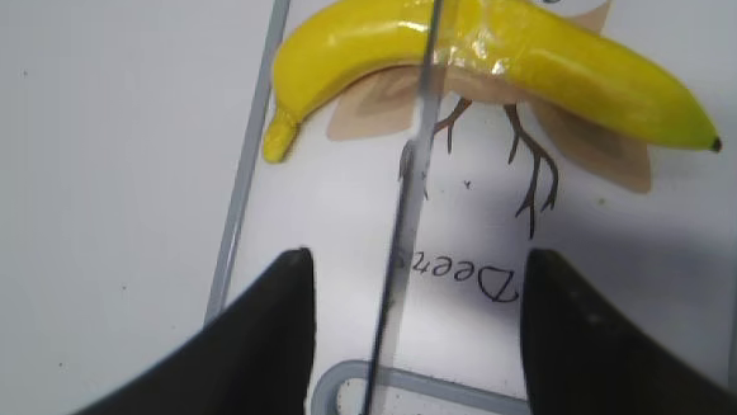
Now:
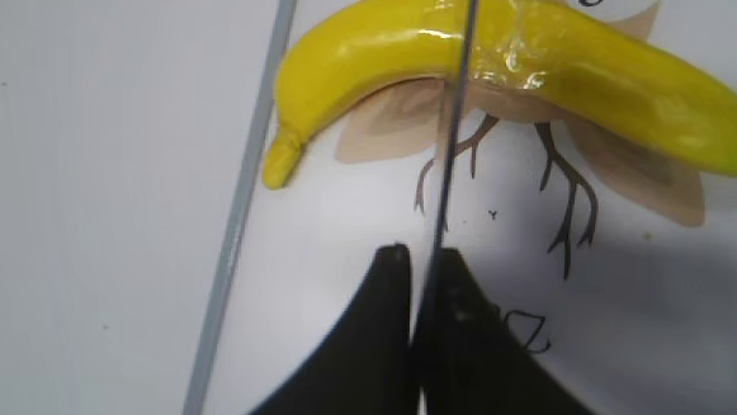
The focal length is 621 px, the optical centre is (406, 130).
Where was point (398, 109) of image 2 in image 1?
[383, 93]
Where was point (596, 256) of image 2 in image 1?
[557, 220]
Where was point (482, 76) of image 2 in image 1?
[455, 63]
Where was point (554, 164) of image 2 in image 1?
[521, 140]
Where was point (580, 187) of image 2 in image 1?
[543, 160]
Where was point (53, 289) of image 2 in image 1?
[73, 258]
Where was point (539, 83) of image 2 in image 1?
[504, 68]
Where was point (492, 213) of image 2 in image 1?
[467, 183]
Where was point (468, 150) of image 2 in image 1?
[445, 129]
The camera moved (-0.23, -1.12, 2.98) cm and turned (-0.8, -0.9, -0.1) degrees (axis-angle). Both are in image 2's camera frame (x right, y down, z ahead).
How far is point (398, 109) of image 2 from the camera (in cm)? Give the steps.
In image 1: (383, 93)
Lens distortion: small
With the camera's turn undone = (383, 93) rotated by (0.8, 0.9, 0.1) degrees = (393, 84)
Disparity in y = 84 − 109 = -25 px
Pixels from centre = 84 − 130 = -46 px
Depth = (focal length × move down − pixels from centre × move ahead) / disparity = (621 × (-1.12) − (-46) × 2.98) / (-25) = (-695.52 − (-137.08)) / (-25) = -558.44 / (-25) = 22.3 cm
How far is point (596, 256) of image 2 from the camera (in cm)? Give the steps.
In image 1: (557, 220)
Lens distortion: small
With the camera's turn undone = (557, 220) rotated by (0.8, 0.9, 0.1) degrees = (567, 212)
Disparity in y = 212 − 256 = -44 px
Pixels from centre = 212 − 130 = 82 px
Depth = (focal length × move down − pixels from centre × move ahead) / disparity = (621 × (-1.12) − 82 × 2.98) / (-44) = (-695.52 − 244.36) / (-44) = -939.88 / (-44) = 21.4 cm
